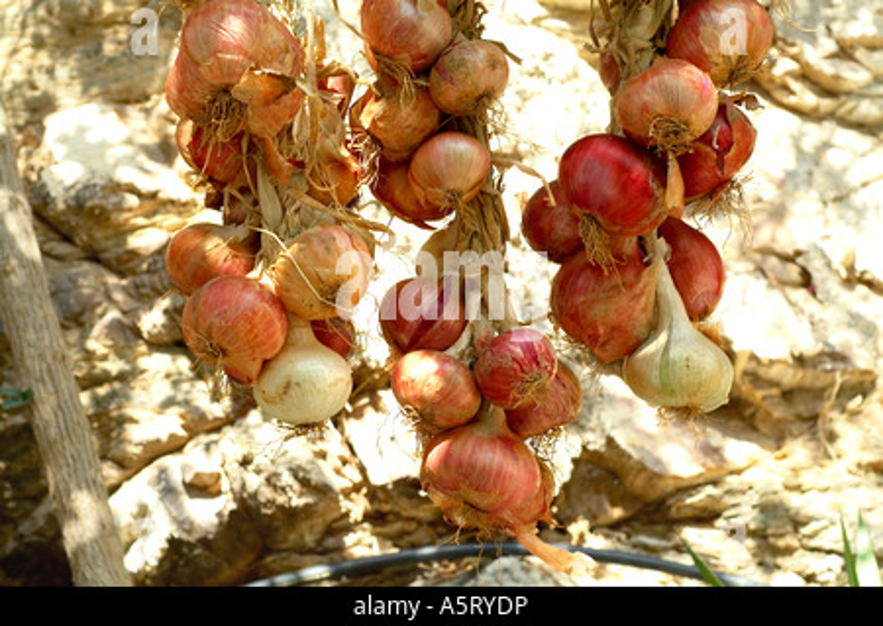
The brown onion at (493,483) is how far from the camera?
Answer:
86.0 cm
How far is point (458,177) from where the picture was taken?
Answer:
88.4 cm
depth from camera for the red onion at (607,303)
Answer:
86.1 cm
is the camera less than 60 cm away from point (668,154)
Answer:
No
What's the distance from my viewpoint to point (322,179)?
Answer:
89.8 cm
